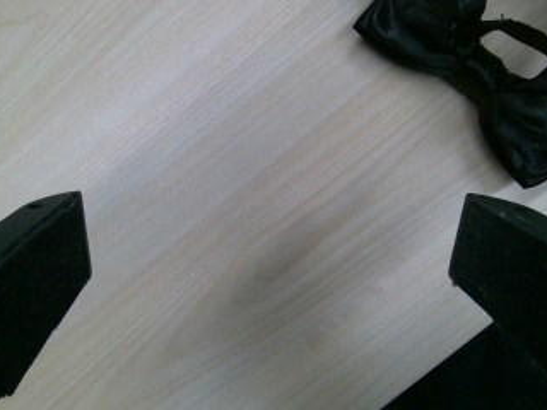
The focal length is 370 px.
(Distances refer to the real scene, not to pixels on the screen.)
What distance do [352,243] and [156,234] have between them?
0.280 ft

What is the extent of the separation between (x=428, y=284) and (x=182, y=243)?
4.13 inches

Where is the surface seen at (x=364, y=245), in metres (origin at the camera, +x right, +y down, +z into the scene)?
(0.038, 0.017, 0.159)

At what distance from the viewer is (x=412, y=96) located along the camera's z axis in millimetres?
164

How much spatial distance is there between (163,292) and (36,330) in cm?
9.1

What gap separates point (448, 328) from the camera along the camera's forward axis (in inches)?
6.14

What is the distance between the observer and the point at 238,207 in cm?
16.1

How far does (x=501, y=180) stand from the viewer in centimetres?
16.0

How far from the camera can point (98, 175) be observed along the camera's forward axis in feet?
0.538

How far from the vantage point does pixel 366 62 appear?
165 millimetres

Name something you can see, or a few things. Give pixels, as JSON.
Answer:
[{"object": "bow tie", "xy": [515, 103]}]

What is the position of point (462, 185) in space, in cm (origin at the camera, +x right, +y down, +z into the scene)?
(7.8, -0.8, 16.0)

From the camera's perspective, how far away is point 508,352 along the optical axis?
154mm

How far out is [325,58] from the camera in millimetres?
166

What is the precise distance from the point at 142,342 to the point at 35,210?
99mm
